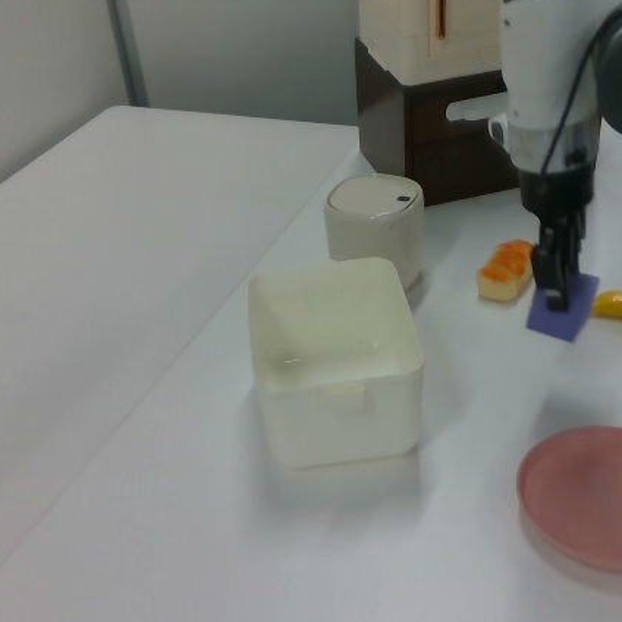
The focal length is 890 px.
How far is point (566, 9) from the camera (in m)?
0.801
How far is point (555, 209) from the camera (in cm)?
92.2
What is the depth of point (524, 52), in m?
0.827
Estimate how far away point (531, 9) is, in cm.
80.4
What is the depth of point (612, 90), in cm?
76.1
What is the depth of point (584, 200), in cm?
92.3
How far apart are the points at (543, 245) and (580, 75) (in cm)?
17.7
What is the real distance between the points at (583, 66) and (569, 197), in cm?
13.5
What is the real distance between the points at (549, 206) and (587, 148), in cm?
7.0
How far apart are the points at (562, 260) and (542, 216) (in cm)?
6.0
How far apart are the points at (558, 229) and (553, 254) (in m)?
0.031
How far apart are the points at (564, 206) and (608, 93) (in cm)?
17.1
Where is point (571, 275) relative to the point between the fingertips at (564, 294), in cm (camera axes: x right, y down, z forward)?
1.1, -2.3, 1.2
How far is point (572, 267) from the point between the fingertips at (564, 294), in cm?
3.3
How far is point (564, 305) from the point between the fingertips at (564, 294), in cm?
3.3
